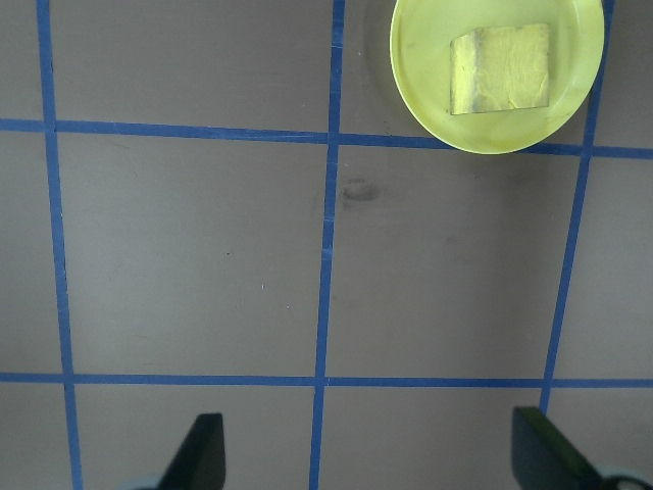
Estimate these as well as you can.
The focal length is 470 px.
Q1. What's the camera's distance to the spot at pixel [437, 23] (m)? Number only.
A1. 0.402

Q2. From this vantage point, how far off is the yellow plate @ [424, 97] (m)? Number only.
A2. 0.414

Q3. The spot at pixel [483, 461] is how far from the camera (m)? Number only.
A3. 0.512

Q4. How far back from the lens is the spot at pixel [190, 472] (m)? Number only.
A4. 0.113

